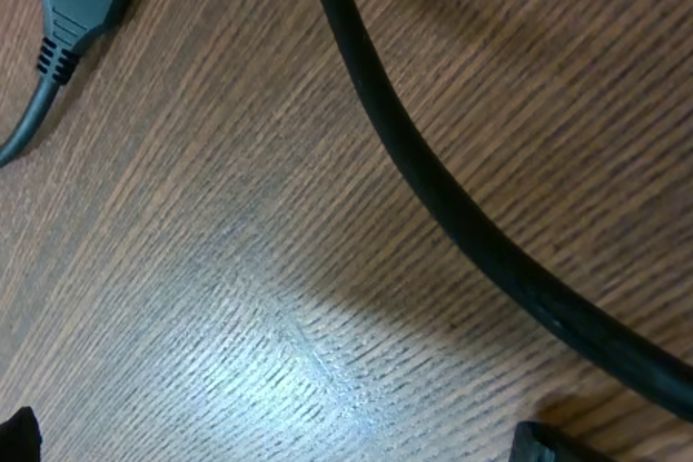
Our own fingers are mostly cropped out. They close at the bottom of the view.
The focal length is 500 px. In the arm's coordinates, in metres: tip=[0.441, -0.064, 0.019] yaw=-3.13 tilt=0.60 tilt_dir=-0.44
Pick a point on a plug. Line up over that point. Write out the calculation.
Plug: at (76, 10)
Spot straight below the gripper: (346, 388)
Offset right in the image ≈ -0.073 m
Offset up in the image ≈ 0.093 m
Image right, in the arm's axes = (cos(yaw), sin(yaw)) = (cos(-3.13), sin(-3.13)) = (-1.000, -0.012)
Image up, in the arm's axes = (-sin(yaw), cos(yaw)) = (0.012, -1.000)
Move = offset right × image right + offset up × image up = -0.073 × (-1.000, -0.012) + 0.093 × (0.012, -1.000) = (0.074, -0.092) m
Target = tip + move = (0.441, -0.064) + (0.074, -0.092) = (0.515, -0.156) m
Length of the move = √(0.074² + (-0.092)²) = 0.118 m
Lined up before moving (within 0.02 m)? 0.118 ≥ 0.02, so no
